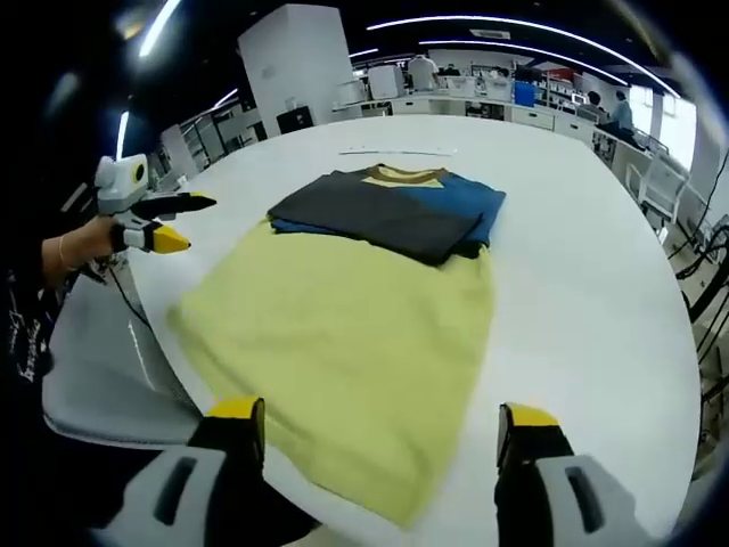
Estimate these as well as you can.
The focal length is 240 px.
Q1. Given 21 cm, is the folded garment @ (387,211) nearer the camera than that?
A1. no

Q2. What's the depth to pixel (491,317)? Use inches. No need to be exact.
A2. 7

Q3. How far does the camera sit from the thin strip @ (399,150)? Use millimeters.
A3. 466

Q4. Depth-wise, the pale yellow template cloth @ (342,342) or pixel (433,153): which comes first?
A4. pale yellow template cloth @ (342,342)

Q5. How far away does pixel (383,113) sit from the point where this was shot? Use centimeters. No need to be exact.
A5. 261

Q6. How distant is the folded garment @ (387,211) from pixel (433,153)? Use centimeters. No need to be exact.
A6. 25

